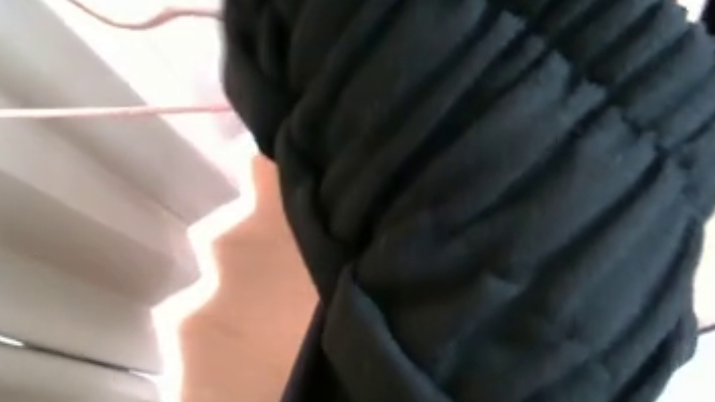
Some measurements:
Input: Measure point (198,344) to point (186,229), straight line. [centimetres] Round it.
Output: It comes to 26 cm.
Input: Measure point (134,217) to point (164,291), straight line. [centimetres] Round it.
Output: It comes to 21 cm.
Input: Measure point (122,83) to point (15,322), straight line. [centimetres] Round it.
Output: It comes to 39 cm.
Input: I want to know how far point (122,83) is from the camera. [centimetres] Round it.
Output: That's 102 cm.
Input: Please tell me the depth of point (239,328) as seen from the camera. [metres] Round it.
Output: Around 1.38 m.
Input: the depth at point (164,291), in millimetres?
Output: The depth is 1307 mm.
